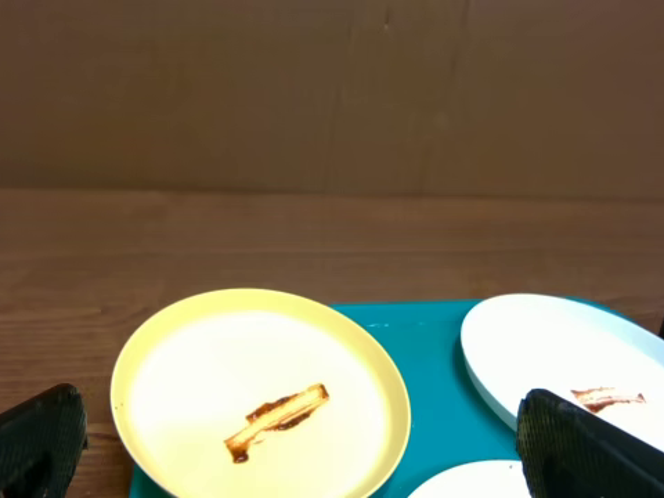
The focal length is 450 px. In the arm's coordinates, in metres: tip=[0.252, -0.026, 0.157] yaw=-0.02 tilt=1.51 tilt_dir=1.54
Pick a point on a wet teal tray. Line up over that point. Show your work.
Wet teal tray: at (461, 435)
Going straight down, the gripper lands: below the image
Error right in the image ≈ 0.123 m
Error up in the image ≈ 0.129 m
Image right, in the arm's axes = (cos(yaw), sin(yaw)) = (cos(-0.02), sin(-0.02)) = (1.000, -0.020)
Image up, in the arm's axes = (-sin(yaw), cos(yaw)) = (0.020, 1.000)
Move = error right * image right + error up * image up = 0.123 * (1.000, -0.020) + 0.129 * (0.020, 1.000) = (0.126, 0.127) m
Target = tip + move = (0.252, -0.026) + (0.126, 0.127) = (0.378, 0.101) m
Distance to move = sqrt(0.126^2 + 0.127^2) = 0.179 m
Already lined up (within 0.02 m)? 0.179 >= 0.02, so no
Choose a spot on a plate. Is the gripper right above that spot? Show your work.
Plate: at (242, 345)
Going straight down, the gripper lands: below the image
Error right in the image ≈ -0.027 m
Error up in the image ≈ 0.188 m
Image right, in the arm's axes = (cos(yaw), sin(yaw)) = (cos(-0.02), sin(-0.02)) = (1.000, -0.020)
Image up, in the arm's axes = (-sin(yaw), cos(yaw)) = (0.020, 1.000)
Move = error right * image right + error up * image up = -0.027 * (1.000, -0.020) + 0.188 * (0.020, 1.000) = (-0.023, 0.189) m
Target = tip + move = (0.252, -0.026) + (-0.023, 0.189) = (0.229, 0.163) m
Distance to move = sqrt((-0.023)^2 + 0.189^2) = 0.190 m
Lined up (within 0.02 m)? 0.190 >= 0.02, so no
